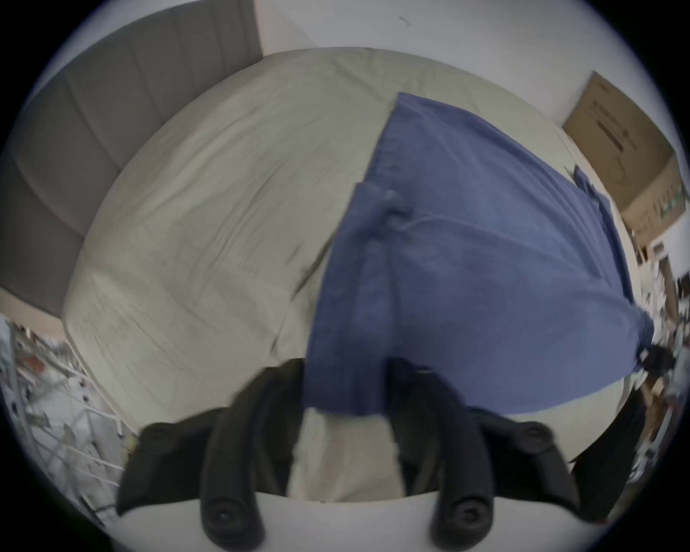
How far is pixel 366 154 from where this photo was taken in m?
0.171

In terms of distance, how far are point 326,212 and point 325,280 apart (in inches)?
2.10

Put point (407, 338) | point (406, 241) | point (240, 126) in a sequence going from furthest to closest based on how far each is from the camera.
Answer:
point (240, 126)
point (406, 241)
point (407, 338)

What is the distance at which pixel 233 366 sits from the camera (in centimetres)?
11.1

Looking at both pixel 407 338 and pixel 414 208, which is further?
pixel 414 208

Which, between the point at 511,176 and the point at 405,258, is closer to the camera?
the point at 405,258

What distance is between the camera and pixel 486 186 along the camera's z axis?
16.4cm

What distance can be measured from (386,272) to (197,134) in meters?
0.340

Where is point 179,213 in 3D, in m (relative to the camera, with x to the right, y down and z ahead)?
(-0.164, -0.063, 0.152)

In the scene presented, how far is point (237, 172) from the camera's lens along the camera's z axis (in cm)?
16.7

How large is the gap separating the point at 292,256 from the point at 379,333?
0.076 meters

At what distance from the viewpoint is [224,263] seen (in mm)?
134

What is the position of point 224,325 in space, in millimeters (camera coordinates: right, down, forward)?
(-81, 32, 120)

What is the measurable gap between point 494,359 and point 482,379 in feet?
0.058

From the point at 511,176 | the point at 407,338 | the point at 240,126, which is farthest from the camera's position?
the point at 240,126

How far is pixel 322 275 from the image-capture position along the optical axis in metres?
0.130

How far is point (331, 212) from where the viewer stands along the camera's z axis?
0.147 m

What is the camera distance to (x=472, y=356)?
0.115m

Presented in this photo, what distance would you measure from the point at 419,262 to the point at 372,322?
0.176 ft

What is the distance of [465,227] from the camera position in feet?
0.473

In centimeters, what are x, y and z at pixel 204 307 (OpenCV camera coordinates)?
(-10.1, 2.2, 12.3)

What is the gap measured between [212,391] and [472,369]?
0.176 meters
